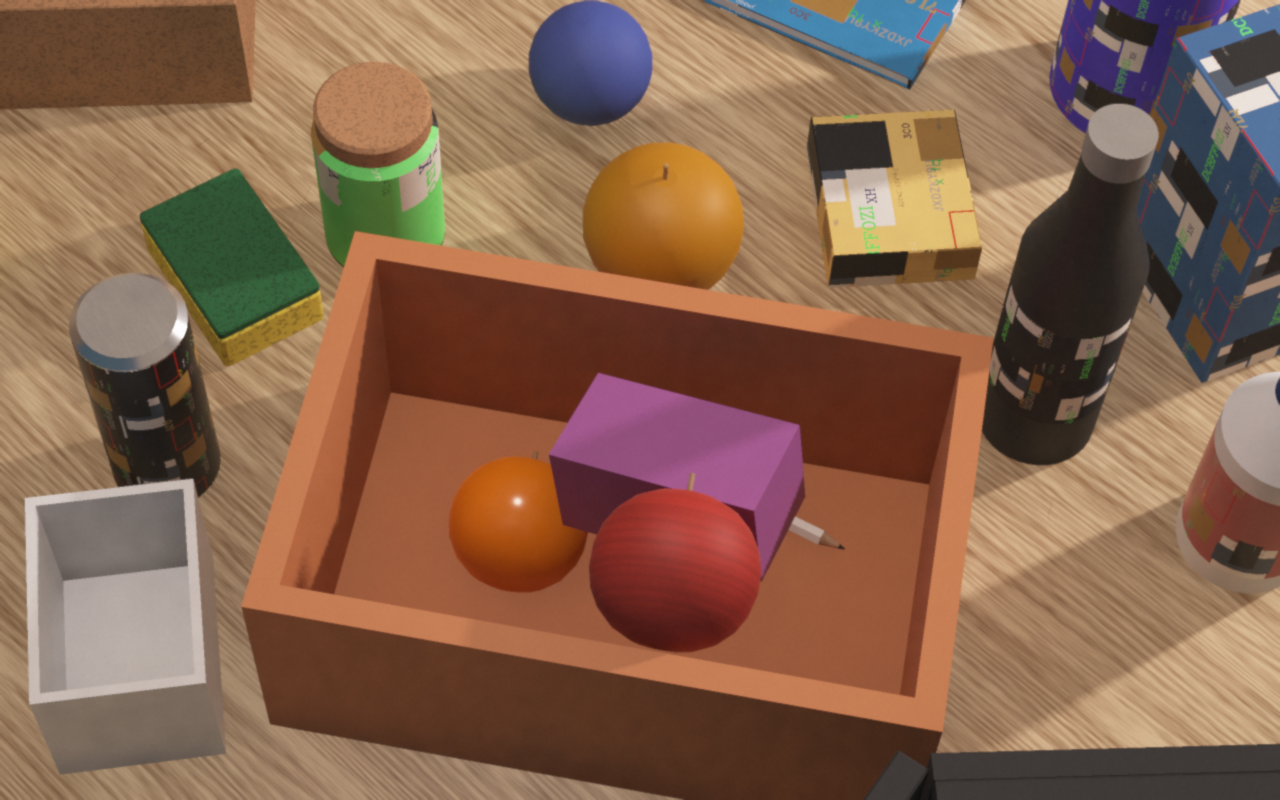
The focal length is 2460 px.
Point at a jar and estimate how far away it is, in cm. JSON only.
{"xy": [377, 157], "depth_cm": 118.9}
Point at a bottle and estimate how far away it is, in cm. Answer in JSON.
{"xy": [1072, 298], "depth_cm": 111.1}
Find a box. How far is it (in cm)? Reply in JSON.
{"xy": [892, 198], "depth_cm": 128.0}
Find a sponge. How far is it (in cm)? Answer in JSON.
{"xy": [232, 266], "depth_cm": 124.3}
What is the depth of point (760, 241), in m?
1.299
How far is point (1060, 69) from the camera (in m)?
1.328
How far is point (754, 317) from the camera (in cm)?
112.9
